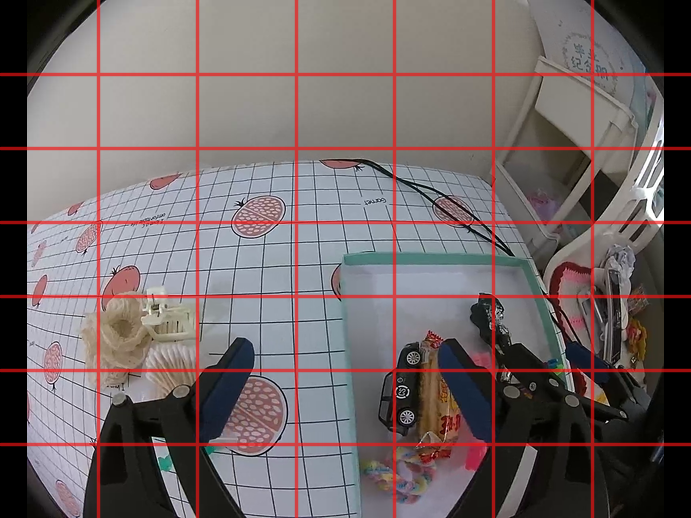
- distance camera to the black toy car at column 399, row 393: 15.6 cm
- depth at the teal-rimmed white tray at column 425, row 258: 22.9 cm
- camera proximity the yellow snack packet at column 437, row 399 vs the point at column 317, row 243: the yellow snack packet at column 437, row 399
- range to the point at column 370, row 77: 29.2 cm
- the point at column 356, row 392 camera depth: 18.2 cm
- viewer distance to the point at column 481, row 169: 44.5 cm
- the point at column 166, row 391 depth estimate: 13.2 cm
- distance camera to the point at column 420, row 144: 40.4 cm
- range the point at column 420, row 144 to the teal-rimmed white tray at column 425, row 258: 29.8 cm
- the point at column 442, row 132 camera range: 38.1 cm
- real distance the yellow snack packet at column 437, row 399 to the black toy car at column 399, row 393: 3.0 cm
